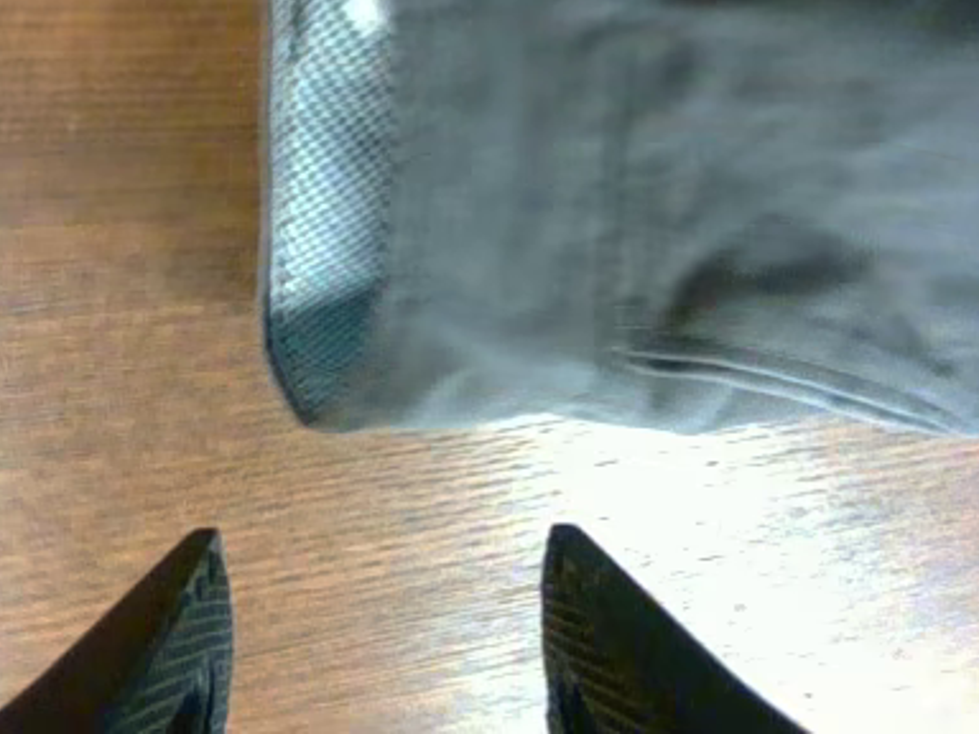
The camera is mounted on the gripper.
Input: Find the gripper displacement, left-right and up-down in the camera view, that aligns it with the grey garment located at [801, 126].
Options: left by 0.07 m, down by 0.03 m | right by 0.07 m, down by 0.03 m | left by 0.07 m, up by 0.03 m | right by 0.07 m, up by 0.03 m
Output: right by 0.07 m, up by 0.03 m
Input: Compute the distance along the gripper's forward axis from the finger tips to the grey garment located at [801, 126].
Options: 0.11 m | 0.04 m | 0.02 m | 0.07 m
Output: 0.07 m
